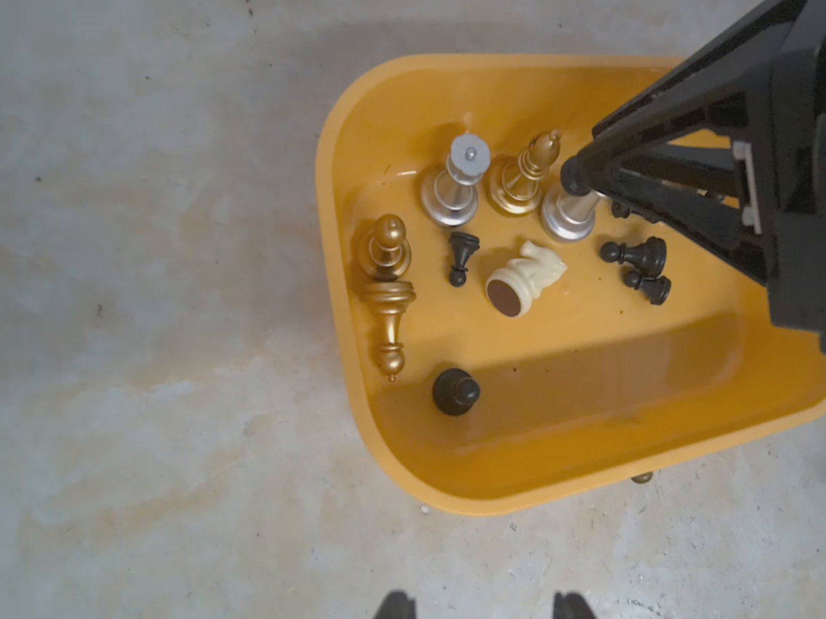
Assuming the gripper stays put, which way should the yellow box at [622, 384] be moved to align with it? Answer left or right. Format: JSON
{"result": "left"}

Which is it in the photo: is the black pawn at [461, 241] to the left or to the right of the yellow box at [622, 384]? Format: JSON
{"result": "left"}

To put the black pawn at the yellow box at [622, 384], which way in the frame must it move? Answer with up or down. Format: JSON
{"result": "down"}

